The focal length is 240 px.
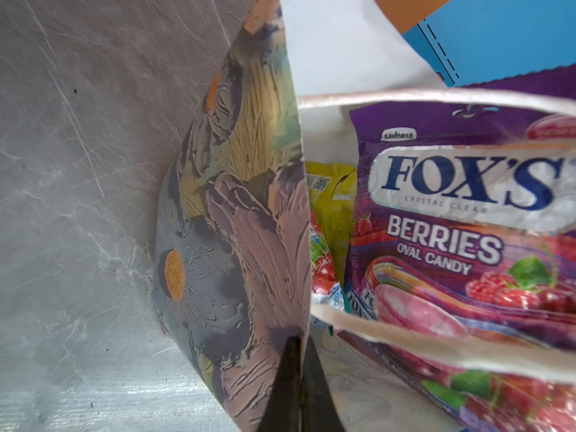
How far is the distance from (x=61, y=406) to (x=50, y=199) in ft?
0.576

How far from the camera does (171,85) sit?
0.301 metres

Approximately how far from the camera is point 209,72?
330 mm

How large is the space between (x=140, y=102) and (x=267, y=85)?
263 millimetres

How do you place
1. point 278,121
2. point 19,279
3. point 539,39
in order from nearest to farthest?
point 278,121
point 19,279
point 539,39

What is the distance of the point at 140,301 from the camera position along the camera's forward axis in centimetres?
27.0

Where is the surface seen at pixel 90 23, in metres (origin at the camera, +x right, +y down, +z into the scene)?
(-0.203, -0.187, 0.260)

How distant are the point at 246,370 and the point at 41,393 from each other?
229 millimetres

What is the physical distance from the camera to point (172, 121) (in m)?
0.299

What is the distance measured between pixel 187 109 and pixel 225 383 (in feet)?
0.944

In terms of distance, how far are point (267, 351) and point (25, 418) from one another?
0.260 m

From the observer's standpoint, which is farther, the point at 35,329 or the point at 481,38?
the point at 481,38

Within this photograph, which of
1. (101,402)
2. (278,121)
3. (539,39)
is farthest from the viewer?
(539,39)

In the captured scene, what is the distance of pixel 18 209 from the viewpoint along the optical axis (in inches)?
8.81

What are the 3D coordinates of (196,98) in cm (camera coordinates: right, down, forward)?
(-11.7, -14.1, 31.7)

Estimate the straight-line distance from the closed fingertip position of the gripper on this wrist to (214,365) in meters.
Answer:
0.080

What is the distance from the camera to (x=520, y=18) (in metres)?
0.369

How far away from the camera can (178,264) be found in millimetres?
185

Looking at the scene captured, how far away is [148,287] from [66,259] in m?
0.074

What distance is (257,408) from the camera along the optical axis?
0.114 meters

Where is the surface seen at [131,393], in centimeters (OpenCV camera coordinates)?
(-16.0, 17.1, 26.1)

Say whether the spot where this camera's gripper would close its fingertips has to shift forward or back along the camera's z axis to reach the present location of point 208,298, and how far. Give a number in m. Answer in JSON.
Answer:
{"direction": "forward", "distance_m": 0.055}

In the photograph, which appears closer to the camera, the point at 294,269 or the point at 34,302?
the point at 294,269

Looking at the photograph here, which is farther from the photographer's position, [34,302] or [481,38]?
[481,38]

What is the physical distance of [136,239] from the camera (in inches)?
10.66

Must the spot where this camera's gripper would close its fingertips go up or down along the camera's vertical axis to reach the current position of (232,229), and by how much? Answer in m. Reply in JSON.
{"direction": "up", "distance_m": 0.043}

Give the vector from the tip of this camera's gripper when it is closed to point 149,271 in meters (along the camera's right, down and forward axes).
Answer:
(-0.156, 0.008, 0.180)
